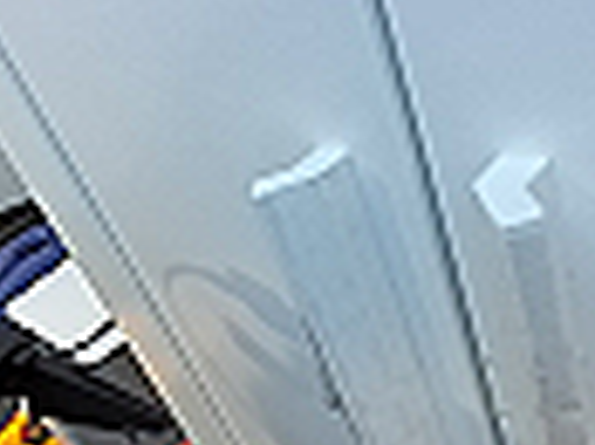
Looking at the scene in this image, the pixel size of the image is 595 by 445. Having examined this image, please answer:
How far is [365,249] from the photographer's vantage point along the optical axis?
8.14 inches

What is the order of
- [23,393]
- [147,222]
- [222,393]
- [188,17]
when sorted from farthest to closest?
[222,393], [147,222], [23,393], [188,17]

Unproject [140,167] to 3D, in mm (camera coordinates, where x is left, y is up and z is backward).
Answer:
(83, 29, -320)

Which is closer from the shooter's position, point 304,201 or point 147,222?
point 304,201

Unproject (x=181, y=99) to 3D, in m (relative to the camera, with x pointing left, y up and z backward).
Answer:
(0.048, 0.051, -0.253)

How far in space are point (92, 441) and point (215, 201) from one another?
1326 mm

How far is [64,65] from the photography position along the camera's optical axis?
12.37 inches

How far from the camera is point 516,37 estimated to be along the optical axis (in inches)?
5.43

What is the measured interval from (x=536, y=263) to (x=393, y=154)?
2.41 inches

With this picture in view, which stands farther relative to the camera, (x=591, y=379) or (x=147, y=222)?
(x=147, y=222)

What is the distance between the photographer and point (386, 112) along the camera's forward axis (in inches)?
6.95

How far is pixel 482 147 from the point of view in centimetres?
16.1

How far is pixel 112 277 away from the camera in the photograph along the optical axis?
0.457 meters

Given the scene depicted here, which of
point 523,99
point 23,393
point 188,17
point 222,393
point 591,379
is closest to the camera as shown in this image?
point 523,99

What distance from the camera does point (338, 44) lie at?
17.6 cm

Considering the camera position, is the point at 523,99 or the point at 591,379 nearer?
the point at 523,99

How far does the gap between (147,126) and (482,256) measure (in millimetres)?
176

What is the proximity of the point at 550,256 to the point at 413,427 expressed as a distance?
12.8cm

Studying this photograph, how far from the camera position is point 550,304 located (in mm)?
142

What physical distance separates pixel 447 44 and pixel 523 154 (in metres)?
0.034

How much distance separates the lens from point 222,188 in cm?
27.1

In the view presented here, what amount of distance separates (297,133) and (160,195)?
5.29 inches

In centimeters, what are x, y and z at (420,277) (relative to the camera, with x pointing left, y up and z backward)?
(-4.2, -1.9, -20.4)
